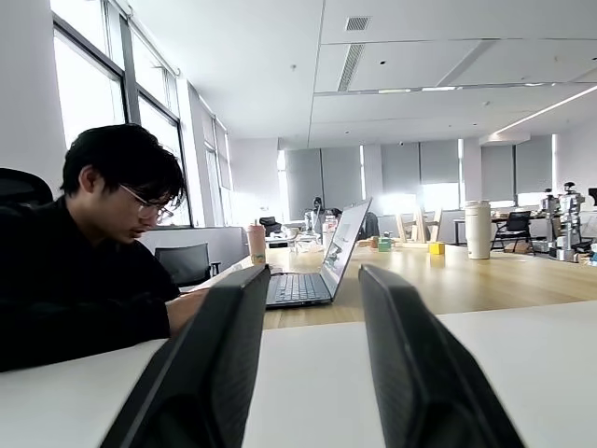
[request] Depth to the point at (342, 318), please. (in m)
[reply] 0.486 m.
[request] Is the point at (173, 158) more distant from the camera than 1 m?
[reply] No.
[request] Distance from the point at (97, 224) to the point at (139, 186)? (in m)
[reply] 0.121 m.
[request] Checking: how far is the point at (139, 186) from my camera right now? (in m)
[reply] 0.576 m.
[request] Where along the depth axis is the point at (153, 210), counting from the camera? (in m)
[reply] 0.607 m.
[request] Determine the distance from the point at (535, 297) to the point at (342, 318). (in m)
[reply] 0.367 m.
